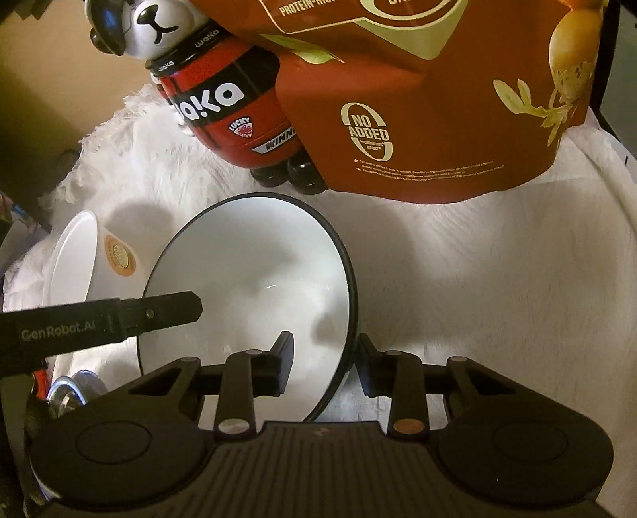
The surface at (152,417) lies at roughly 2 inches from the camera.
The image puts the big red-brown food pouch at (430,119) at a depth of 5 inches.
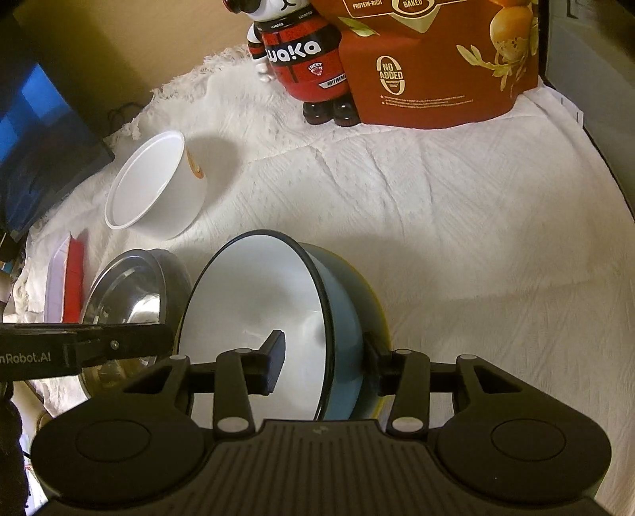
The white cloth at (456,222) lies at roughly 9 inches from the camera.
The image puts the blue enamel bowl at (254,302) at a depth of 7 inches.
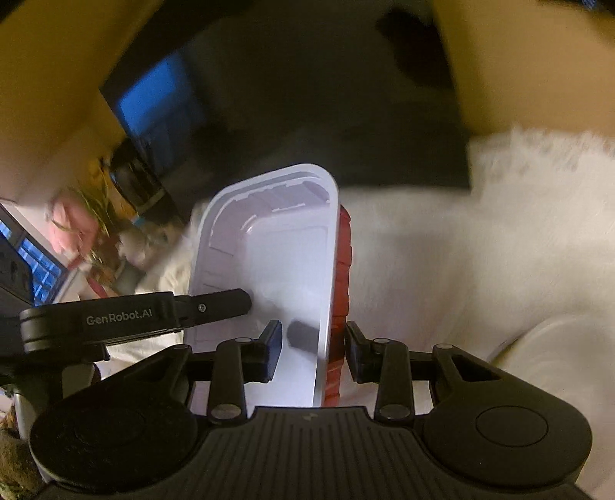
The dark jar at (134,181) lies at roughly 29 inches from the camera.
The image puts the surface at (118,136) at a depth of 32 inches.
